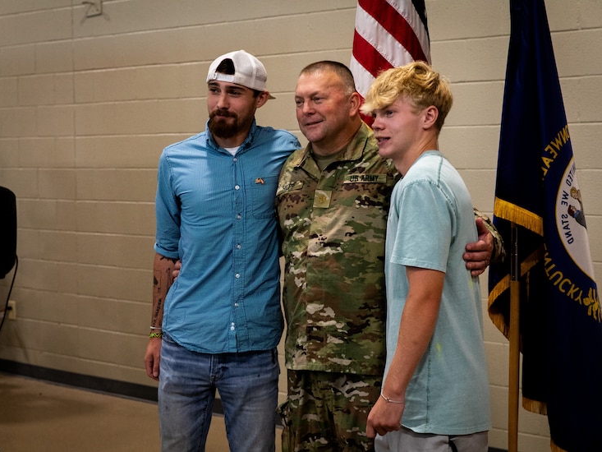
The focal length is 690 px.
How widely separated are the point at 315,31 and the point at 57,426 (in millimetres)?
2494

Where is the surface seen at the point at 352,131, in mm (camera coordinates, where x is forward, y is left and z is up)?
(1991, -148, 272)

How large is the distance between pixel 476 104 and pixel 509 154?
1.06 metres

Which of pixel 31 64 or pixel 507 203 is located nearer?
pixel 507 203

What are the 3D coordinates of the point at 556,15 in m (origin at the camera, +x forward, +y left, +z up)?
(2.92, -1.07, 0.88)

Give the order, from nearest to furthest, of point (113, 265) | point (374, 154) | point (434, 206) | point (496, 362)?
point (434, 206), point (374, 154), point (496, 362), point (113, 265)

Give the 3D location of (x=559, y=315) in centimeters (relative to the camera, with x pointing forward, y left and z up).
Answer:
(211, -79, -27)

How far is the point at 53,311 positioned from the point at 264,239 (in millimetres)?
2914

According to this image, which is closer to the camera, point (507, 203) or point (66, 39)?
point (507, 203)

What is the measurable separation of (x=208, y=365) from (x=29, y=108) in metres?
3.09

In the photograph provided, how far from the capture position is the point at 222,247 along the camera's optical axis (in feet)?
6.74

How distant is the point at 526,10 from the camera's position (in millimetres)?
2119

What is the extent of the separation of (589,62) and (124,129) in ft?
8.39

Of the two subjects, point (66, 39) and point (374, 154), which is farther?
point (66, 39)

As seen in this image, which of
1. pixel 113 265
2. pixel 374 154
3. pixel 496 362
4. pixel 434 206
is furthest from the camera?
pixel 113 265

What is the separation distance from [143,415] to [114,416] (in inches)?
6.3

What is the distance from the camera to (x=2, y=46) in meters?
4.52

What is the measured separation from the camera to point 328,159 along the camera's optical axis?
197 centimetres

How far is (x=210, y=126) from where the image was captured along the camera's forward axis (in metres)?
2.09

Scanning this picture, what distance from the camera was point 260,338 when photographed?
2050mm

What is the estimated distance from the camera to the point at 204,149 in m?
2.12

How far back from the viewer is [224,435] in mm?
3596

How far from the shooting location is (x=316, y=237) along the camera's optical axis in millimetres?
1904
